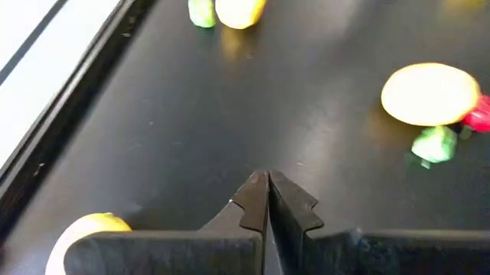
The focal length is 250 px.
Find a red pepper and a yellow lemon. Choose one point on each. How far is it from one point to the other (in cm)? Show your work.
Red pepper: at (477, 118), depth ~ 23.6 cm
Yellow lemon: at (431, 94), depth ~ 21.6 cm
Difference across the image ~ 6.3 cm
Depth difference = 23.6 - 21.6 = 2.0 cm
Straight-line distance = sqrt(difference across the image**2 + depth difference**2) = sqrt(6.3**2 + 2.0**2) = 6.6 cm
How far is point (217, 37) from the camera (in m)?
0.308
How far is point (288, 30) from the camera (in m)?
0.307
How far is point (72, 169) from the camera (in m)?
0.258
